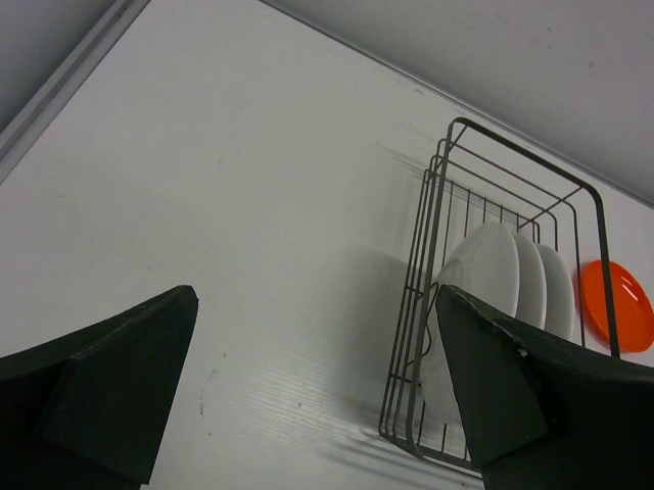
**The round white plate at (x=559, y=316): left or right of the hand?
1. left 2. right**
2

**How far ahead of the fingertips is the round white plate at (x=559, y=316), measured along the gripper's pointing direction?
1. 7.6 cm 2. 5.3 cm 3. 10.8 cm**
1

